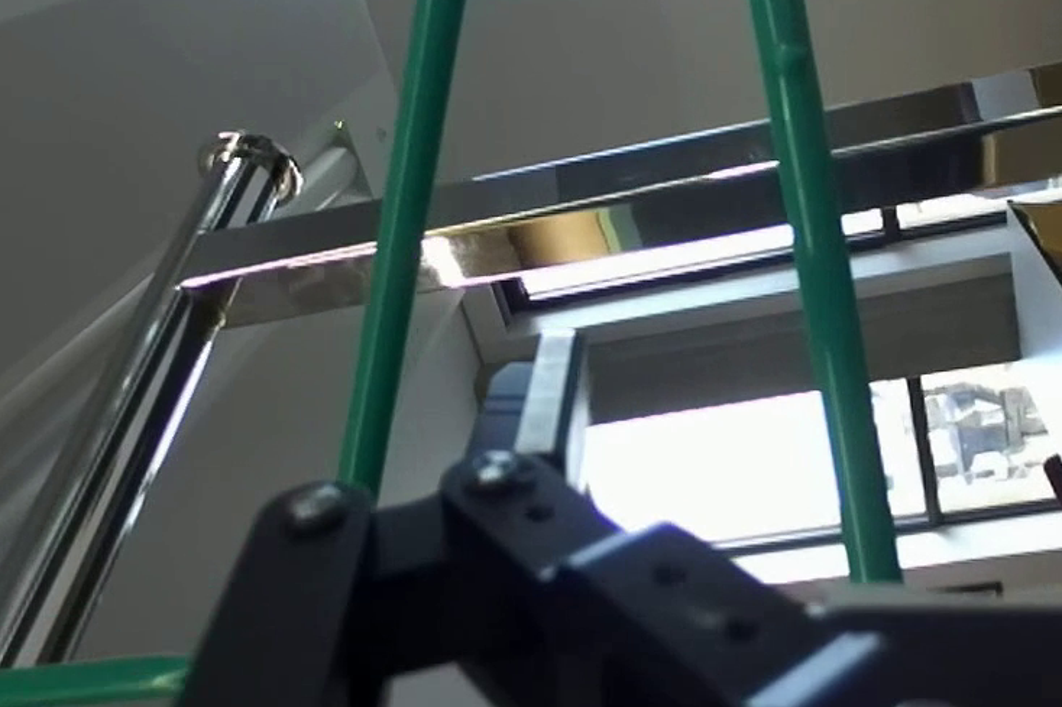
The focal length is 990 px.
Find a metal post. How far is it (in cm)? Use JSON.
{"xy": [51, 577], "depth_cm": 25.2}
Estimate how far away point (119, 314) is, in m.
1.477
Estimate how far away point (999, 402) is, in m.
4.240
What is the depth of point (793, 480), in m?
4.481
